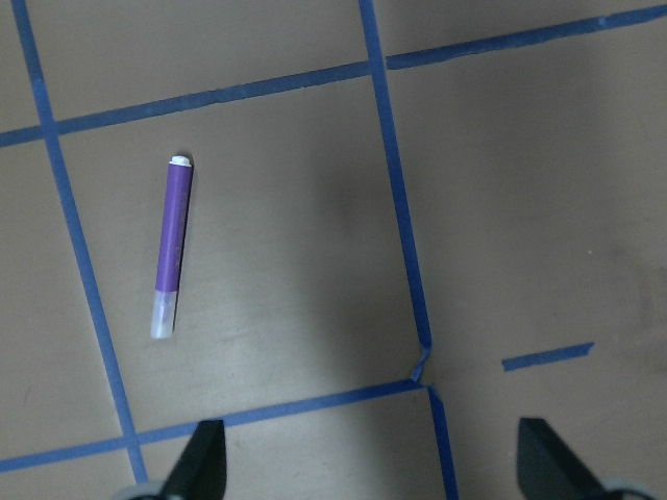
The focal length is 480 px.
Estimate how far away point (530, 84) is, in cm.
35.2
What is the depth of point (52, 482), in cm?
38.0
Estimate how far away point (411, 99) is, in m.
0.35
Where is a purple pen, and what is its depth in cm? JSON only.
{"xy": [179, 177], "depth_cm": 34.4}
